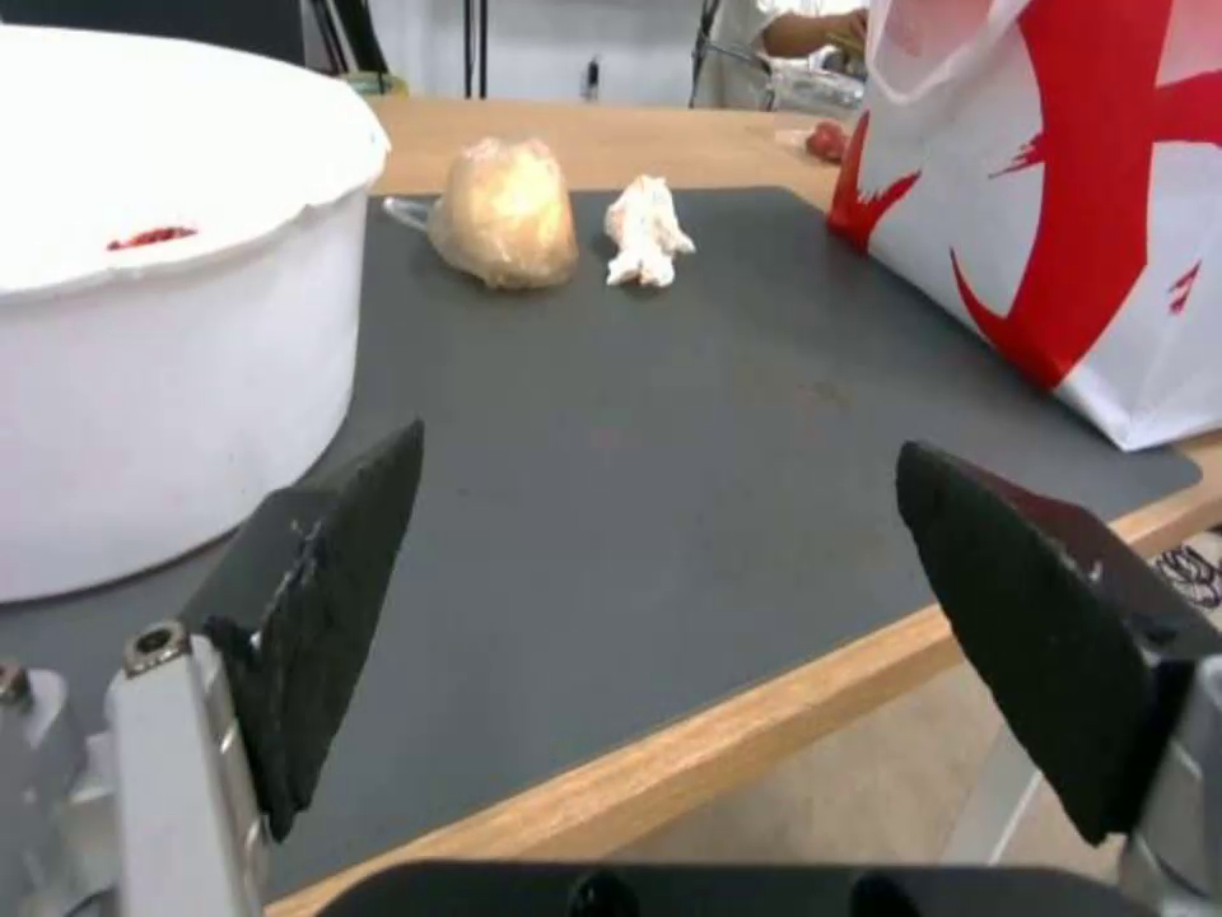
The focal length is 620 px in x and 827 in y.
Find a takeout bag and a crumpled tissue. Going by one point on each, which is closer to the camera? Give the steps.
Takeout bag: at (1082, 191), depth ≈ 33.9 cm
Crumpled tissue: at (648, 232), depth ≈ 42.7 cm
Comparison: 33.9 < 42.7
Closer: takeout bag
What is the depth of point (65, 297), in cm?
15.1
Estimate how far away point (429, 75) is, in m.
2.768
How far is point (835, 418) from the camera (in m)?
0.345
